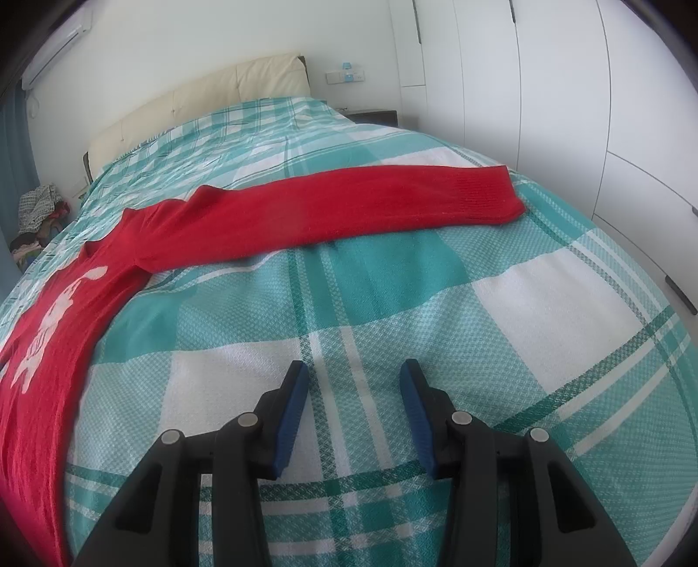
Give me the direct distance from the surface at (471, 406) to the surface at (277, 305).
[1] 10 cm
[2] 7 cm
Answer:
1
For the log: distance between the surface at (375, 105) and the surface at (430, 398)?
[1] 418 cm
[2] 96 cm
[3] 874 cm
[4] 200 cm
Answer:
4
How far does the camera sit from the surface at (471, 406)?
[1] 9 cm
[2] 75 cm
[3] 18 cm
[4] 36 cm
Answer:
1
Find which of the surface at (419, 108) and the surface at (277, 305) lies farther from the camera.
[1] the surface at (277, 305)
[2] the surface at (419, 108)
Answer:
2
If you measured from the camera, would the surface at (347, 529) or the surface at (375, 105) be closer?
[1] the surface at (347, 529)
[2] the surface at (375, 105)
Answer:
1
